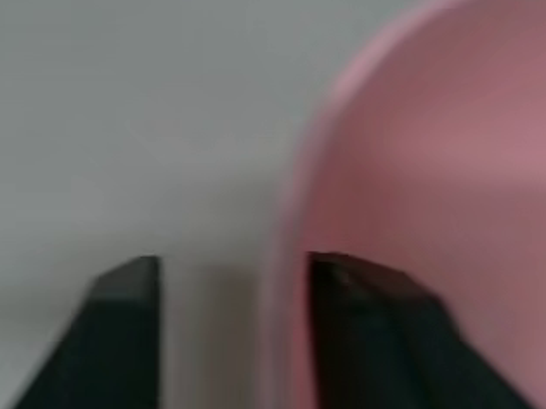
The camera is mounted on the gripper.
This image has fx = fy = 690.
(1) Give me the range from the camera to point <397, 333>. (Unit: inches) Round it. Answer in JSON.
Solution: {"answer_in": 3}
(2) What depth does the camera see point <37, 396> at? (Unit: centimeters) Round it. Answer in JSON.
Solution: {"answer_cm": 7}
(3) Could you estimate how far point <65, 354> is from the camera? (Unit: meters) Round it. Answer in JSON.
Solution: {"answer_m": 0.07}
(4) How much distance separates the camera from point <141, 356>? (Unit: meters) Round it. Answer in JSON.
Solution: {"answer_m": 0.07}
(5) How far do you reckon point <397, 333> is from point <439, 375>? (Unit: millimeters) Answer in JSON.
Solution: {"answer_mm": 6}
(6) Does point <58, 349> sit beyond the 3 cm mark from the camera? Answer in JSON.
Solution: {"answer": true}
